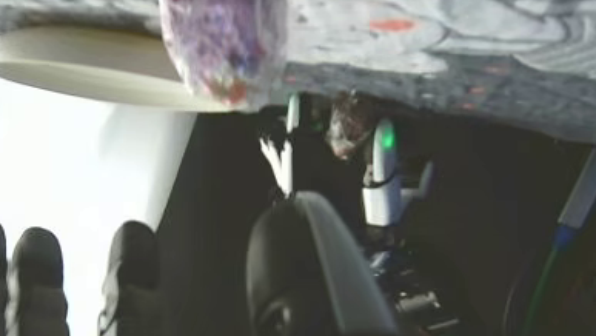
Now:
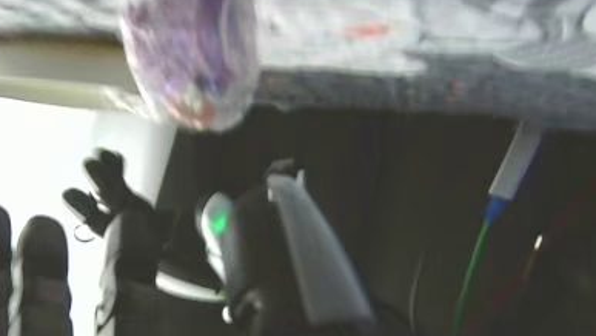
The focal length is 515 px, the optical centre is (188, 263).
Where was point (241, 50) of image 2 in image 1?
[273, 31]
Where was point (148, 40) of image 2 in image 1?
[185, 16]
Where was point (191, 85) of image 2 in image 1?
[224, 62]
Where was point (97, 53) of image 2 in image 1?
[126, 40]
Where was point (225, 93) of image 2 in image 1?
[256, 72]
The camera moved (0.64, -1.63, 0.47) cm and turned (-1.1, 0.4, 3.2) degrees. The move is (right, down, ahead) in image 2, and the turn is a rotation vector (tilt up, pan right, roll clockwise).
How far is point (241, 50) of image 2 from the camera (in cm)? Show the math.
In image 1: (273, 31)
Lens distortion: small
Corrected for the turn = (273, 31) rotated by (1.1, -0.4, -3.2) degrees = (257, 15)
Parallax in y = 15 − 50 = -35 px
Pixels from centre = 15 − 263 = -248 px
Depth = (focal length × move down − pixels from centre × move ahead) ÷ parallax = (515 × (-1.63) − (-248) × 0.47) ÷ (-35) = (-839.45 − (-116.56)) ÷ (-35) = -722.89 ÷ (-35) = 20.7 cm
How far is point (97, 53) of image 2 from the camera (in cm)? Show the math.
In image 1: (126, 40)
Lens distortion: small
Corrected for the turn = (126, 40) rotated by (1.1, -0.4, -3.2) degrees = (109, 32)
Parallax in y = 32 − 53 = -21 px
Pixels from centre = 32 − 263 = -231 px
Depth = (focal length × move down − pixels from centre × move ahead) ÷ parallax = (515 × (-1.63) − (-231) × 0.47) ÷ (-21) = (-839.45 − (-108.57)) ÷ (-21) = -730.88 ÷ (-21) = 34.8 cm
